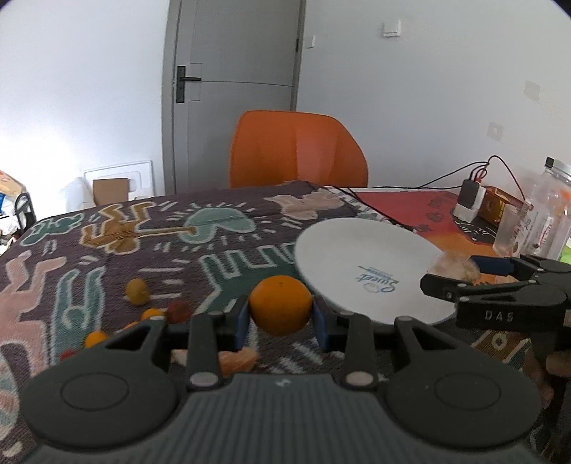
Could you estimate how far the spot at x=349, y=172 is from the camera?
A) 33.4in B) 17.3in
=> A)
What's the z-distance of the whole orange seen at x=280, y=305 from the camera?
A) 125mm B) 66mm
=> A)
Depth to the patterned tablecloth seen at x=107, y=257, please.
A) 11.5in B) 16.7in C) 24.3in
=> A)
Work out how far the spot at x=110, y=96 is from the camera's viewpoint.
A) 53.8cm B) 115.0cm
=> B)
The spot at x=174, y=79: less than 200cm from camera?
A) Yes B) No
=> A)
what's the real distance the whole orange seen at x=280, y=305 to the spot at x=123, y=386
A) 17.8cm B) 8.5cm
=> B)
